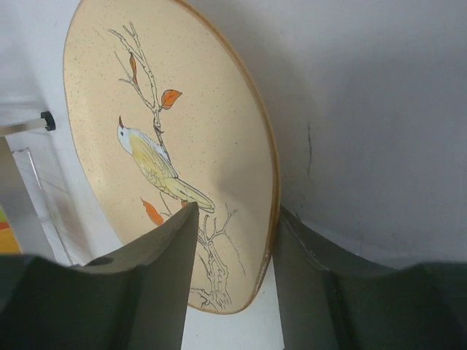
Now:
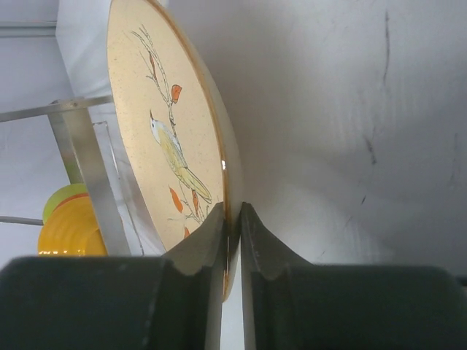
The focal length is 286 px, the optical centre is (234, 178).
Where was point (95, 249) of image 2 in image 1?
hidden
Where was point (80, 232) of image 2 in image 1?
hidden
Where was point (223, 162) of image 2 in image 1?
moved
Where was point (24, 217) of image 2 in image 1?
out of view
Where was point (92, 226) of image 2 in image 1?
hidden
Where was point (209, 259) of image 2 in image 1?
on the gripper
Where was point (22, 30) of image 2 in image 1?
out of view
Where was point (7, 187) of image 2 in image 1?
out of view
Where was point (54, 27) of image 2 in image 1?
out of view
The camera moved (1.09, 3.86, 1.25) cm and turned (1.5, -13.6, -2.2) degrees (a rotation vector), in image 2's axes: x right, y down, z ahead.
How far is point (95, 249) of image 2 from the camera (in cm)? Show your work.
In image 1: hidden, so can't triangulate
Depth ≈ 38.6 cm
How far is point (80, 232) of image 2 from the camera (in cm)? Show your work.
In image 1: hidden, so can't triangulate
Depth ≈ 37.6 cm
